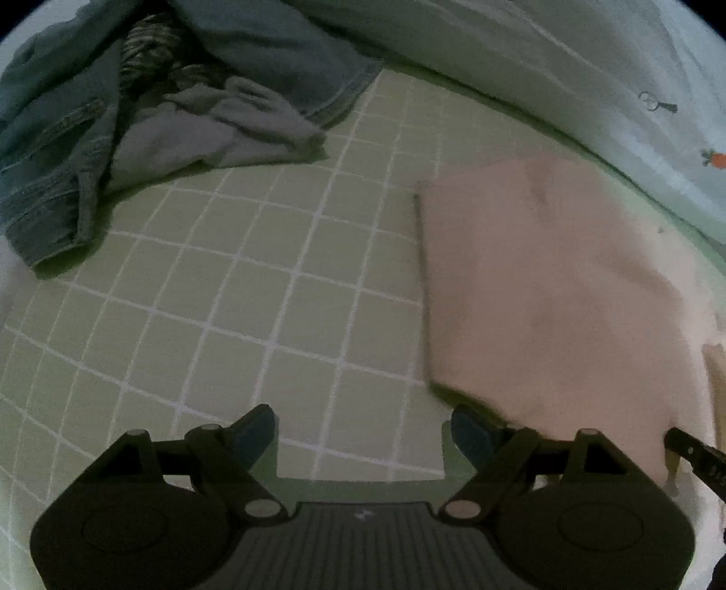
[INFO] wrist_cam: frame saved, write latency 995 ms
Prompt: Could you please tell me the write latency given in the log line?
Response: 995 ms

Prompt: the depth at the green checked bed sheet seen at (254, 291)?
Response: Looks like 19.0 centimetres.

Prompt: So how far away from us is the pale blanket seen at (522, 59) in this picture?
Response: Around 25.4 centimetres.

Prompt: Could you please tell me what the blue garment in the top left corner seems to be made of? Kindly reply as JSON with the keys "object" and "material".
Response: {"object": "blue garment", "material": "denim"}

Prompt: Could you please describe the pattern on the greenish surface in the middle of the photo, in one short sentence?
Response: It has a grid of thin, pale crossing lines.

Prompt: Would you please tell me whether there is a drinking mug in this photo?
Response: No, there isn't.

